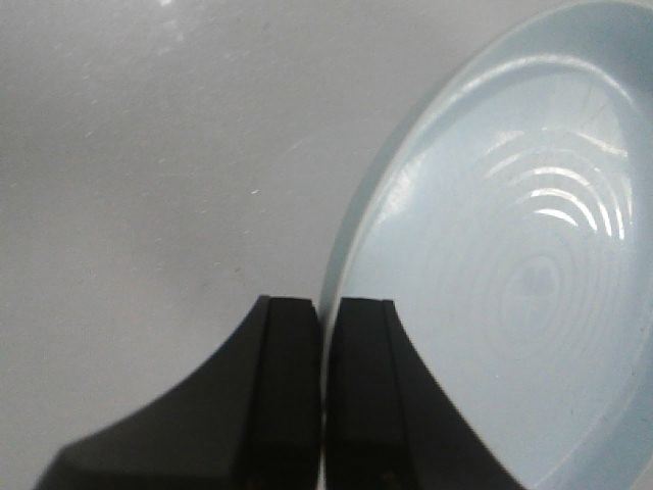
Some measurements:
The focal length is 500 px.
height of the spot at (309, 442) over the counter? 171 mm
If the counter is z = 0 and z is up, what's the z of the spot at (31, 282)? 0 mm
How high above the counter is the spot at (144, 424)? 168 mm
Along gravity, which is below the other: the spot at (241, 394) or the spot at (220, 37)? the spot at (220, 37)
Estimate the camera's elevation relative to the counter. 238 mm
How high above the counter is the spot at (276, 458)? 170 mm
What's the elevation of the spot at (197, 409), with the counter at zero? 165 mm
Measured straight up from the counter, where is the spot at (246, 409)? 167 mm
